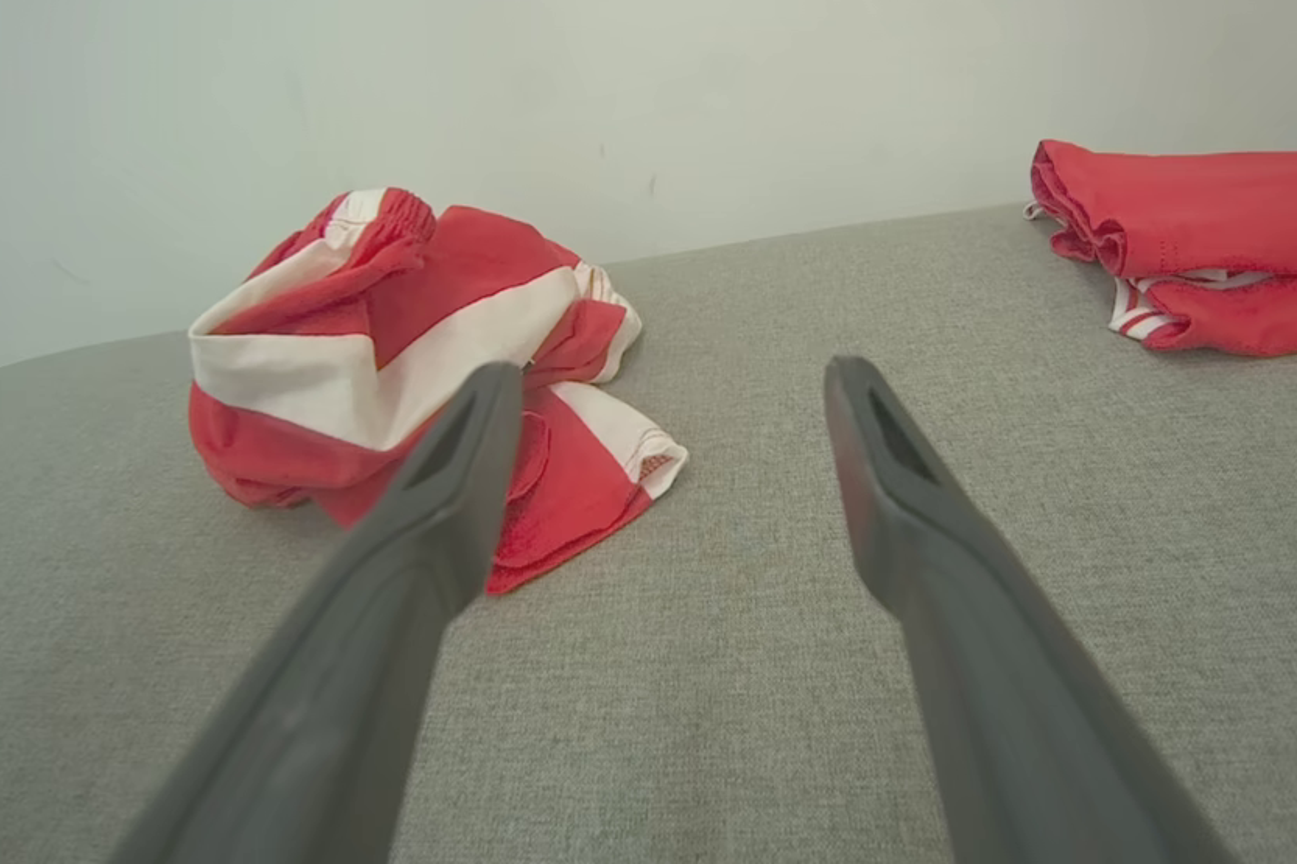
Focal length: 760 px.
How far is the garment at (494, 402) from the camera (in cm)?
24.0
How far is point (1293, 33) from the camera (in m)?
0.516
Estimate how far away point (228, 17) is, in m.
0.583
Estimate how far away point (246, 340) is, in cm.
22.4
